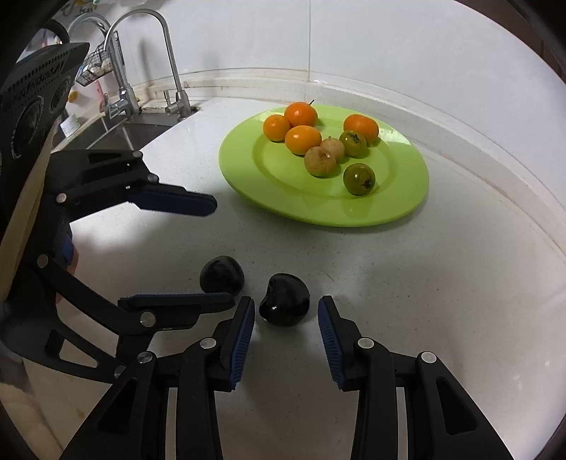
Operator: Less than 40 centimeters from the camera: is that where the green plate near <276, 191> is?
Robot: yes
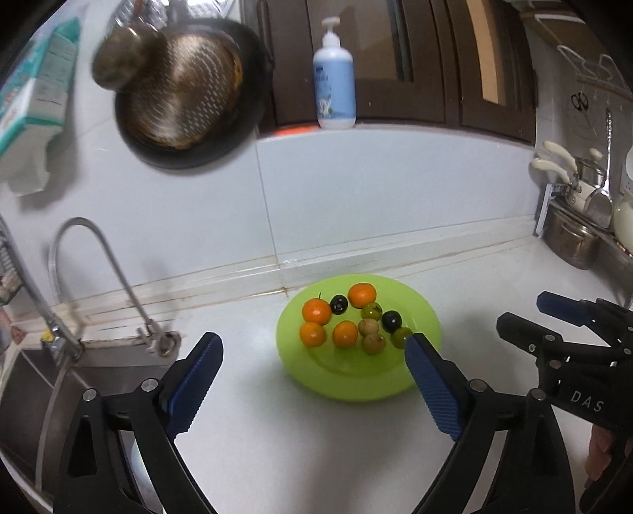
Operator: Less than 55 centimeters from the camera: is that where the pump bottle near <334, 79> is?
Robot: yes
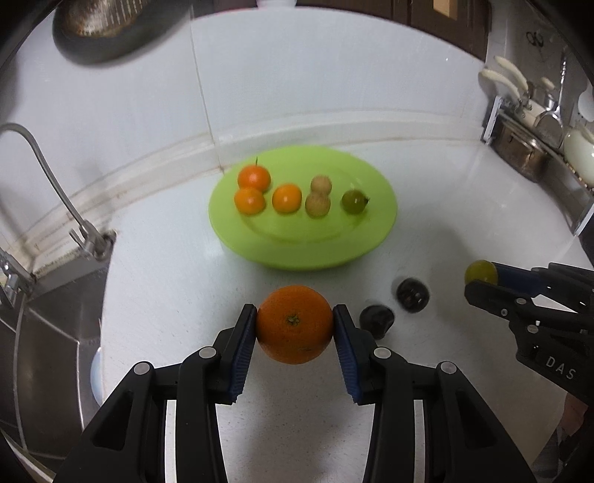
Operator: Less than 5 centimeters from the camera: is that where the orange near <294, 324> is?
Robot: no
